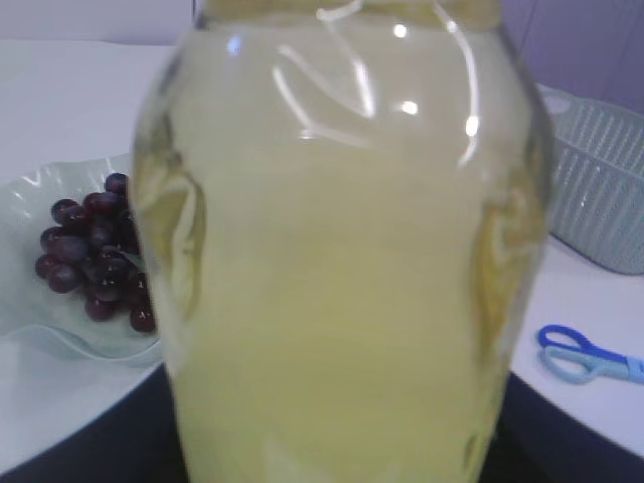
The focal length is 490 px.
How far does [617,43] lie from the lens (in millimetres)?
1250

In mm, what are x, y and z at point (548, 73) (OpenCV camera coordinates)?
(563, -375, 1239)

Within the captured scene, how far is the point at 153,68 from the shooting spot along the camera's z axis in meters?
0.766

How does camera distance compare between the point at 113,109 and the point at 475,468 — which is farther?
the point at 113,109

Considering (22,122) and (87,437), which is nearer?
(87,437)

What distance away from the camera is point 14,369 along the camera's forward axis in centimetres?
27.8

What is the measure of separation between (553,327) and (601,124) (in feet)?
1.027

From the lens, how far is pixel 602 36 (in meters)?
1.224

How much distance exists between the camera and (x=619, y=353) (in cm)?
34.1

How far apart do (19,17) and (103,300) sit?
0.735 metres

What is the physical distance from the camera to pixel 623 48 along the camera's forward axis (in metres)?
1.265

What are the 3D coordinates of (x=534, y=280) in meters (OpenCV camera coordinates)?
(0.171, 0.044, 0.402)

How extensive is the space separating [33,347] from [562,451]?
30.5cm

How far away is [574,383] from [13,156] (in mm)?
509

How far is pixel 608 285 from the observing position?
41.4cm

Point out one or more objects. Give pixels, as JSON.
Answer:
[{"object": "bottle", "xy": [341, 252]}]

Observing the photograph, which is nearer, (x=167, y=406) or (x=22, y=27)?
(x=167, y=406)

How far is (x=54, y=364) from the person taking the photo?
0.284 metres
